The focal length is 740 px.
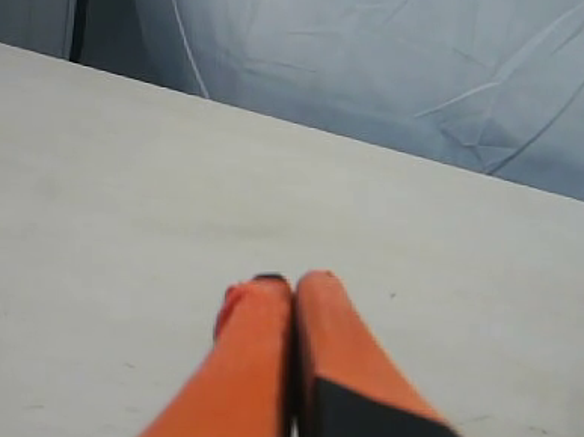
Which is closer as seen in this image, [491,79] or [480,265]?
[480,265]

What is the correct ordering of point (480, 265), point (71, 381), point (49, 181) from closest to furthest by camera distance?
point (71, 381), point (49, 181), point (480, 265)

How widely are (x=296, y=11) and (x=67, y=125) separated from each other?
0.255 metres

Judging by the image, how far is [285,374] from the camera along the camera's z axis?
0.094m

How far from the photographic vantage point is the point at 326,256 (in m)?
0.526

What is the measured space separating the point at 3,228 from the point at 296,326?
1.337 ft

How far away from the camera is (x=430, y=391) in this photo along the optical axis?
437 millimetres

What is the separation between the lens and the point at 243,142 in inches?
25.55

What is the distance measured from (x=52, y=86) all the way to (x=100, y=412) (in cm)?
37.5

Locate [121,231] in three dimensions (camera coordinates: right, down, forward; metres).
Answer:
(-0.112, 0.008, 0.493)

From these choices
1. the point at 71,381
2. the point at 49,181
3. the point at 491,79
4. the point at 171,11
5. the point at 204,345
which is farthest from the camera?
the point at 171,11

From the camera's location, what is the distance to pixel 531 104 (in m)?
0.740

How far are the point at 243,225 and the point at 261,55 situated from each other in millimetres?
270

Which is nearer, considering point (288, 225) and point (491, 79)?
point (288, 225)

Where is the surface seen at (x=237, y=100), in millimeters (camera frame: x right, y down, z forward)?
(-58, -125, 779)

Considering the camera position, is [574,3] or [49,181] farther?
[574,3]

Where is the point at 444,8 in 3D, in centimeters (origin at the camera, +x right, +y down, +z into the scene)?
(14.7, -20.2, 70.0)

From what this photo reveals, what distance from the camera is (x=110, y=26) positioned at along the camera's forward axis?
41.78 inches

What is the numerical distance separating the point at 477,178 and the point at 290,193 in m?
0.210

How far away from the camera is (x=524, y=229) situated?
63.6 cm

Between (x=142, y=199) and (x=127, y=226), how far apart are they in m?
0.038

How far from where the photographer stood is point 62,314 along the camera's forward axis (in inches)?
16.35

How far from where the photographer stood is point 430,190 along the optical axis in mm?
657
